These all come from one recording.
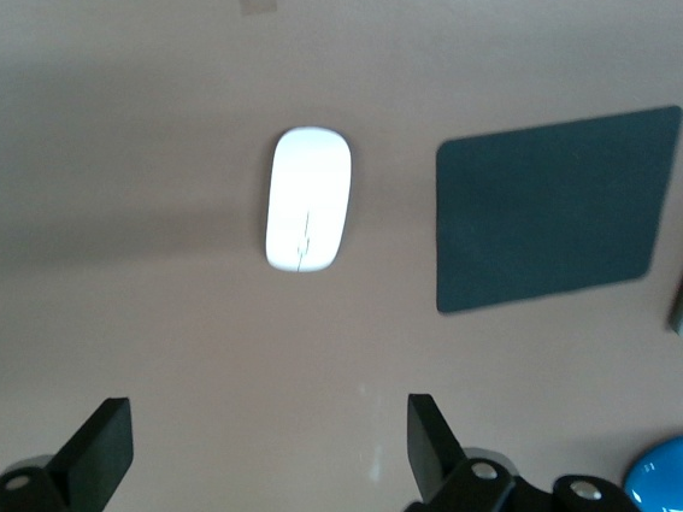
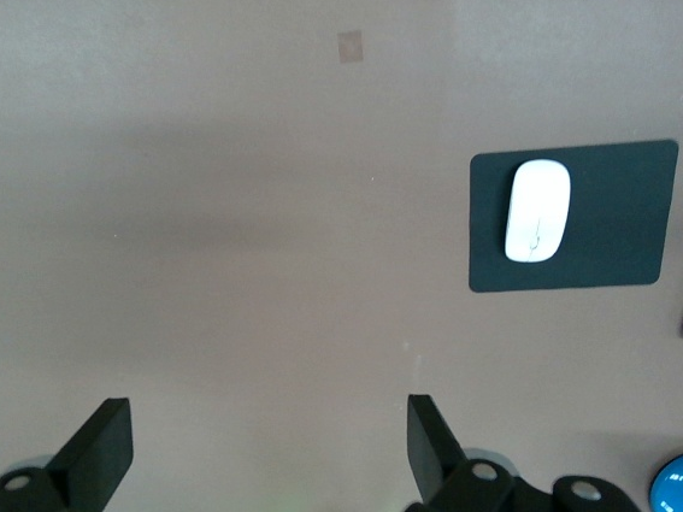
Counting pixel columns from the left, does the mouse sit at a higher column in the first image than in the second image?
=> no
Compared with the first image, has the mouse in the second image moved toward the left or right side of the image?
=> right
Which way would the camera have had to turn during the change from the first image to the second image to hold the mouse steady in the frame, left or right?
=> right
